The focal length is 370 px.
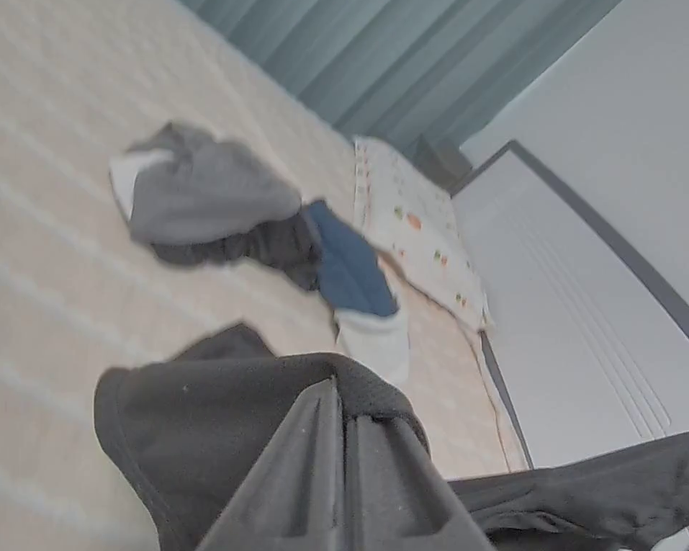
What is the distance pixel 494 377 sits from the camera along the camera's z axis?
87.0cm

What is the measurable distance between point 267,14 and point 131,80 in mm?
991

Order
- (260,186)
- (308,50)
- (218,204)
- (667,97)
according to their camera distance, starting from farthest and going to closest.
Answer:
(308,50), (667,97), (260,186), (218,204)

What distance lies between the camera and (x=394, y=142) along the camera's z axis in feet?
5.39

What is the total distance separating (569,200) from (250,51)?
1320 millimetres

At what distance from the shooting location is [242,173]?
0.44 meters

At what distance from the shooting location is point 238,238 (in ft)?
1.54

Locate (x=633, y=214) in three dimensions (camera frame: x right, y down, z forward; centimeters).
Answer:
(72.9, -12.3, 78.8)

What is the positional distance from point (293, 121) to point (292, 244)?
0.64m

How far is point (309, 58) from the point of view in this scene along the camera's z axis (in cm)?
136.1

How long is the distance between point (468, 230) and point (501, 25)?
0.92 meters

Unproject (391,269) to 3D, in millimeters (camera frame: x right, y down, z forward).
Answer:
(106, -14, 849)

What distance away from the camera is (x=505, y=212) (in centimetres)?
114.4

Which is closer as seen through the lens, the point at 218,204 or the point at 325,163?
the point at 218,204

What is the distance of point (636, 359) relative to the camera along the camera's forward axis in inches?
24.87

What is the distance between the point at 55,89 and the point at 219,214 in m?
0.31

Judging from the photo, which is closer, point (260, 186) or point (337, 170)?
point (260, 186)

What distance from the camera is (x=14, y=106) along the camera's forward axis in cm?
32.5

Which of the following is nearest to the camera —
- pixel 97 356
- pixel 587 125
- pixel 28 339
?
pixel 28 339

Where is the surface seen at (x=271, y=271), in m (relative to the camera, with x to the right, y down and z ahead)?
(-0.107, -0.004, 0.546)

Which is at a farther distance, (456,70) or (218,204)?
(456,70)

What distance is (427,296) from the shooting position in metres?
0.92

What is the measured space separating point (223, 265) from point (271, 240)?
7.1cm
